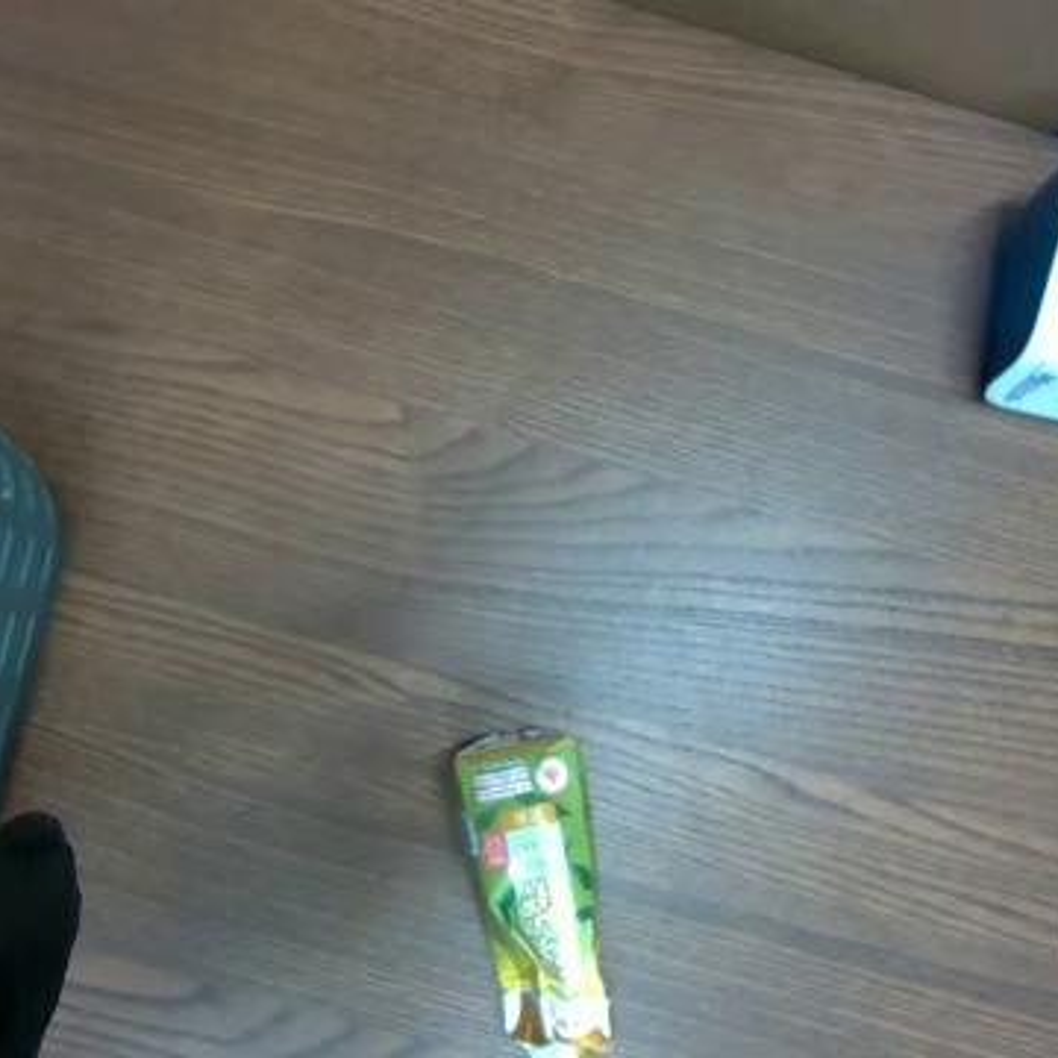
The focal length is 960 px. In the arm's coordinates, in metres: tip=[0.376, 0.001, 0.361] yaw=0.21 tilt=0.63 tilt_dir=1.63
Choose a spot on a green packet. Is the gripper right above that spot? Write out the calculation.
Green packet: at (518, 765)
Going straight down, the gripper lands at: (474, 732)
Offset right in the image: about 0.019 m
Offset up in the image: about -0.012 m
Image right, in the arm's axes = (cos(yaw), sin(yaw)) = (cos(0.21), sin(0.21)) = (0.978, 0.208)
Image up, in the arm's axes = (-sin(yaw), cos(yaw)) = (-0.208, 0.978)
Move = offset right * image right + offset up * image up = 0.019 * (0.978, 0.208) + (-0.012) * (-0.208, 0.978) = (0.021, -0.008) m
Goal = tip + move = (0.376, 0.001) + (0.021, -0.008) = (0.397, -0.007) m
Distance to move = sqrt(0.021^2 + (-0.008)^2) = 0.022 m
Lined up (within 0.02 m)? 0.022 >= 0.02, so no
